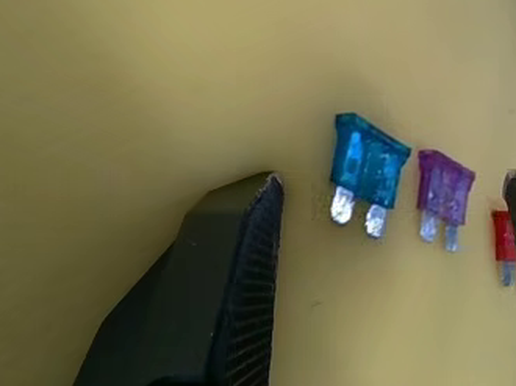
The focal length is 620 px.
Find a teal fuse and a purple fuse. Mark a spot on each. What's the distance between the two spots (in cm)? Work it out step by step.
Teal fuse: pixel (369, 160), depth ≈ 11.1 cm
Purple fuse: pixel (446, 180), depth ≈ 13.1 cm
Difference across the image ≈ 1.8 cm
Depth difference = 13.1 - 11.1 = 2.0 cm
Total distance = √(difference across the image² + depth difference²) = √(1.8² + 2.0²) = 2.7 cm
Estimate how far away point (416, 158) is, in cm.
12.9
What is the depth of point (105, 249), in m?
0.074
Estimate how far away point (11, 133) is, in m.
0.067
